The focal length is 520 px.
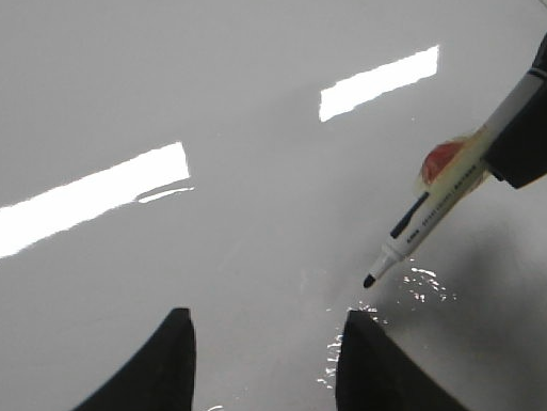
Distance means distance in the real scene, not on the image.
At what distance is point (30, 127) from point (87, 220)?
0.061 metres

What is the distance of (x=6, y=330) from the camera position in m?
0.229

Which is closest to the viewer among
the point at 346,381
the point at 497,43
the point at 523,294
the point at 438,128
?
the point at 346,381

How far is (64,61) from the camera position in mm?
307

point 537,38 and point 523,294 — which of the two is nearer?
point 523,294

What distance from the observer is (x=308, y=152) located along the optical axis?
35.1 cm

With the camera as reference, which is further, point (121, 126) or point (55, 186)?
point (121, 126)

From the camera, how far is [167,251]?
0.906 ft

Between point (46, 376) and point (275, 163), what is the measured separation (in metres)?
0.177

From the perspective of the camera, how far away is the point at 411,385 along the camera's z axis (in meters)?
0.084

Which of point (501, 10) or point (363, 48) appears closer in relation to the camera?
point (363, 48)

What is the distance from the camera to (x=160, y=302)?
262 mm

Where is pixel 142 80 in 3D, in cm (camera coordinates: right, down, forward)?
(-8.1, -7.7, 32.3)

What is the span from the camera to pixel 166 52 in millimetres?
343

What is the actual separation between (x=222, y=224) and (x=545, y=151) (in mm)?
165

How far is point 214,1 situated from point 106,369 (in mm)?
271

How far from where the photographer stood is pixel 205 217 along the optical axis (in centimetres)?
29.5

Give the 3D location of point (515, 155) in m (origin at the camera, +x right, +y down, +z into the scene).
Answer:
(0.110, -0.023, 0.242)

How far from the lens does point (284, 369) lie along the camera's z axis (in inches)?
10.66

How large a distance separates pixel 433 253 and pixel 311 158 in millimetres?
102

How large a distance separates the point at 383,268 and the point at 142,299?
0.123 m

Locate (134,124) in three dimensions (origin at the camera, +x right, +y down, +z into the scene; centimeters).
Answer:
(-8.1, -4.7, 30.6)

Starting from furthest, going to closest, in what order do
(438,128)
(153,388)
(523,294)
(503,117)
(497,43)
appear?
(497,43) > (438,128) > (523,294) > (503,117) > (153,388)
